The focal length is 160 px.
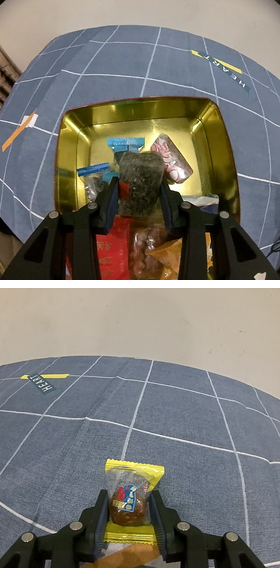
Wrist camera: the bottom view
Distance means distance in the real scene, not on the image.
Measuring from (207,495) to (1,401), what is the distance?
360mm

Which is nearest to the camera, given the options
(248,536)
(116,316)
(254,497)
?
(248,536)

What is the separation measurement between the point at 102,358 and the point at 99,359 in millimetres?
12

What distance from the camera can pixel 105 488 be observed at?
12.6 centimetres

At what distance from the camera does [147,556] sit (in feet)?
0.28

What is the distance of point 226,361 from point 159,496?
1.165ft

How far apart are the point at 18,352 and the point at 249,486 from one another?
2.127ft

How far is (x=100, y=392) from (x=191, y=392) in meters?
0.15

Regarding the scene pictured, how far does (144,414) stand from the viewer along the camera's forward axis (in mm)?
205

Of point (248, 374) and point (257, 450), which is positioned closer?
point (257, 450)

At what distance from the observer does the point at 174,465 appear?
0.488 ft

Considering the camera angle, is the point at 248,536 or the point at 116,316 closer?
the point at 248,536

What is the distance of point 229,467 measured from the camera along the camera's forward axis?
150mm

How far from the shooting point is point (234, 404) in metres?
0.25

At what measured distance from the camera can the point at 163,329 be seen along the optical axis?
1.025 ft

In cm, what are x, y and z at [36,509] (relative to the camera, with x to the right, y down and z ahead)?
(-8.5, 6.4, 10.3)

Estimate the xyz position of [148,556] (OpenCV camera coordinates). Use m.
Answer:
(0.007, 0.087, 0.087)

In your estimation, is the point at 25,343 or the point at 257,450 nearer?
the point at 257,450

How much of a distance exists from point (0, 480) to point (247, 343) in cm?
48.9

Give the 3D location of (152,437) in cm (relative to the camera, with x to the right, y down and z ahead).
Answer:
(1.4, 1.0, 17.5)

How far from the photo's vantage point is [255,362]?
297 mm

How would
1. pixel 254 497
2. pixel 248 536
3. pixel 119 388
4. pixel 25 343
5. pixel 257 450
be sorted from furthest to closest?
pixel 25 343 > pixel 119 388 > pixel 257 450 > pixel 254 497 > pixel 248 536

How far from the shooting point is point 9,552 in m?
0.04
